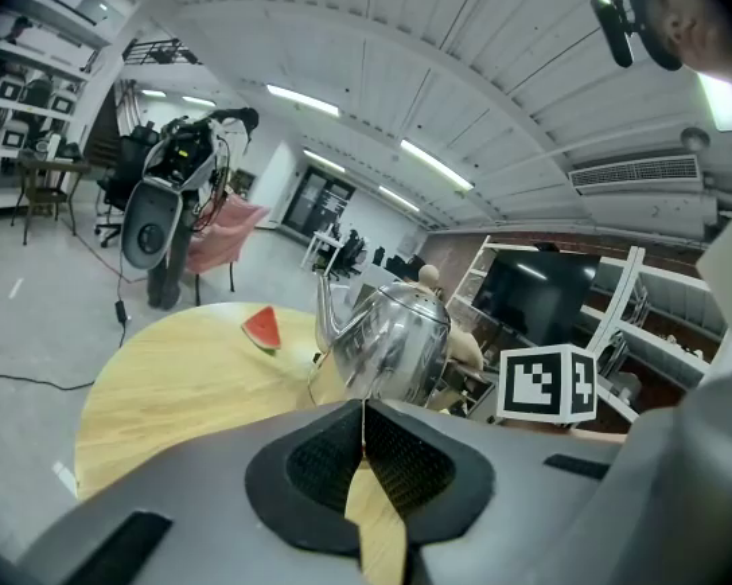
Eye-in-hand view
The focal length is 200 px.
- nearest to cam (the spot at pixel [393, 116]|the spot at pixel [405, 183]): The spot at pixel [393, 116].
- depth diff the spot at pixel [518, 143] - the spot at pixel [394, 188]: -3.23 m.
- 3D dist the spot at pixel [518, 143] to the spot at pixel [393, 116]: 1.79 m.
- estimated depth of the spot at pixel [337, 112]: 2.32 m.
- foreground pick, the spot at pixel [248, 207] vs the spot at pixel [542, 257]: The spot at pixel [542, 257].
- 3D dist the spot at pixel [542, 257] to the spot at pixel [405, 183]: 4.18 m.
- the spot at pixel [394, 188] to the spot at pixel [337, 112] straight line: 2.85 m.
